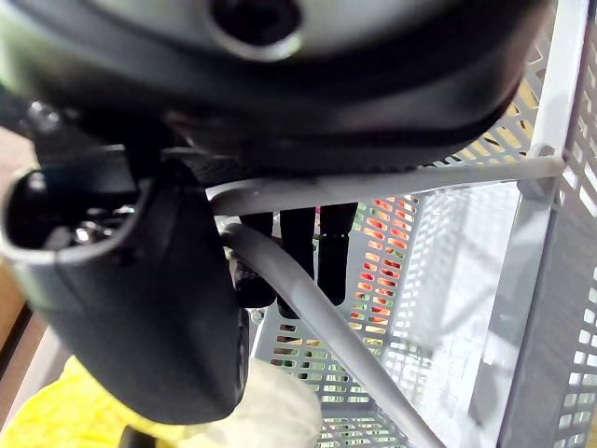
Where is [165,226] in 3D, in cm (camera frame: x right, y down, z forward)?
(-2.4, 0.0, 4.9)

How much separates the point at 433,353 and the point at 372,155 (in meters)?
0.348

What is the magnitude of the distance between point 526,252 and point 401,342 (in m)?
0.265

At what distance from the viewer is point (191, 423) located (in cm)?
7.4

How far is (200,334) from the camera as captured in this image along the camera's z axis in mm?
60

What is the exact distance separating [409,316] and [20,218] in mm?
384

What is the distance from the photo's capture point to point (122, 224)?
0.147ft

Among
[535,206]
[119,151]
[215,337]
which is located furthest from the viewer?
[535,206]

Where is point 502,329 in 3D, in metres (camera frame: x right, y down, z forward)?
(0.106, 0.054, 0.150)

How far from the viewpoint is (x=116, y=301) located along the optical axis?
0.150 feet

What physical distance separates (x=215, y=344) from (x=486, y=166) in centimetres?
11.4

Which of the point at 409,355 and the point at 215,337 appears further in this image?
the point at 409,355

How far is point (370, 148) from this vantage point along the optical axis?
0.194ft

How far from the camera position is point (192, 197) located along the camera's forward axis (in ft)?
0.184

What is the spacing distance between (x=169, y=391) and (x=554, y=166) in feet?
0.555

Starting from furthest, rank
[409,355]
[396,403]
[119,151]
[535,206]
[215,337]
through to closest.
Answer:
1. [409,355]
2. [535,206]
3. [396,403]
4. [215,337]
5. [119,151]

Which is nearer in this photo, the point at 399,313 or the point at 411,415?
the point at 411,415

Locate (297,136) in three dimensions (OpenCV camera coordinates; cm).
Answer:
(-0.1, -1.7, 5.3)

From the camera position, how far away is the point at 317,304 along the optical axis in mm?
88

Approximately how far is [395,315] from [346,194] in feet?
1.106

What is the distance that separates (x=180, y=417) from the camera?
0.070 meters

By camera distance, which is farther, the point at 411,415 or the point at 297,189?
the point at 411,415

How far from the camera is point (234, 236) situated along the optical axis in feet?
0.274
